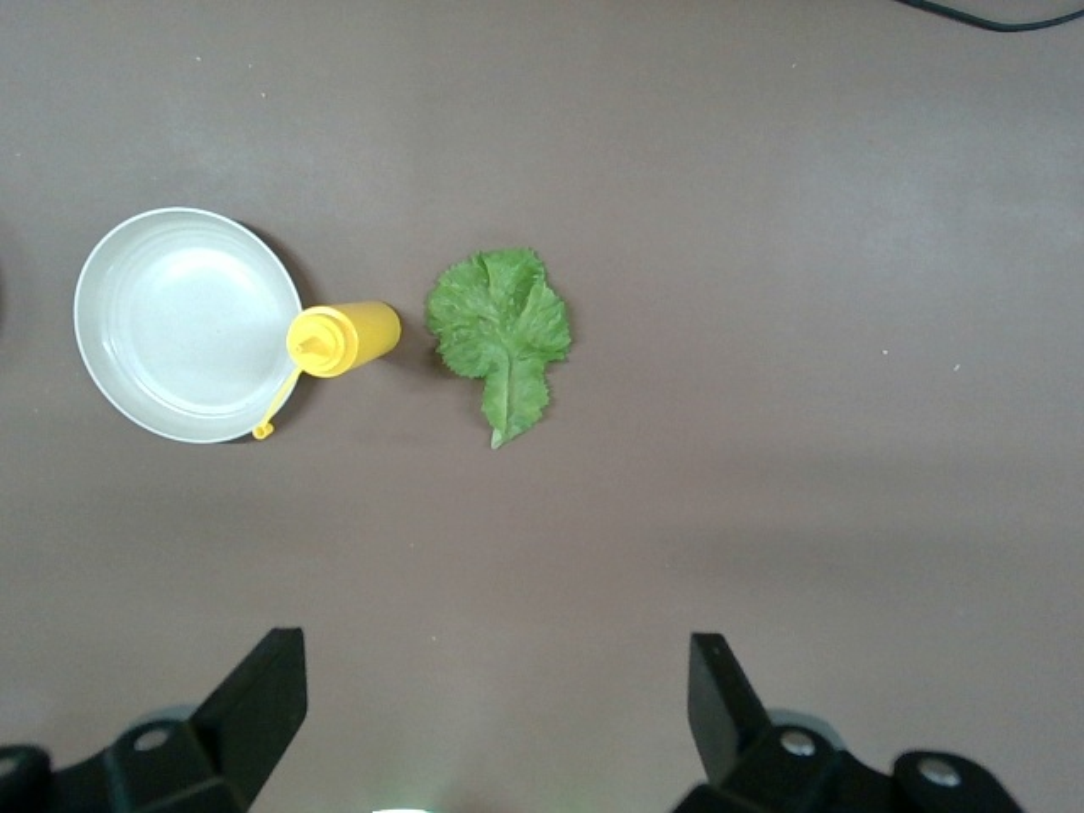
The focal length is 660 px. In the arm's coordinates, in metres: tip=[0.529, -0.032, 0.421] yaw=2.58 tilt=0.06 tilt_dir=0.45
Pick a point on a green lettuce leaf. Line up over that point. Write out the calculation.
Green lettuce leaf: at (498, 322)
Going straight down, the gripper lands at: (543, 401)
Gap right in the image ≈ -0.037 m
Gap up in the image ≈ 0.068 m
Image right, in the arm's axes = (cos(yaw), sin(yaw)) = (cos(2.58), sin(2.58)) = (-0.846, 0.533)
Image up, in the arm's axes = (-sin(yaw), cos(yaw)) = (-0.533, -0.846)
Move = gap right · image right + gap up · image up = -0.037 · (-0.846, 0.533) + 0.068 · (-0.533, -0.846) = (-0.005, -0.077) m
Target = tip + move = (0.529, -0.032) + (-0.005, -0.077) = (0.524, -0.109) m
Distance to move = √((-0.005)² + (-0.077)²) = 0.077 m
Lined up before the move (within 0.02 m)? 0.077 ≥ 0.02, so no
